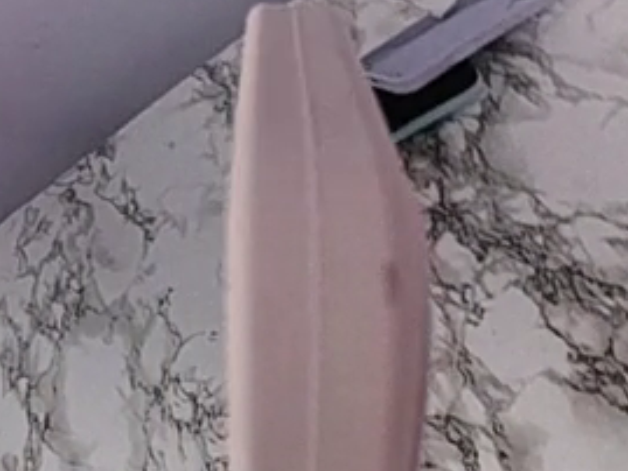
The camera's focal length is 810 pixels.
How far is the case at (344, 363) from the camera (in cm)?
5.4
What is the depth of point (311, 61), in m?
0.064
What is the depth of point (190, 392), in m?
0.468
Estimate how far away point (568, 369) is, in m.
0.360
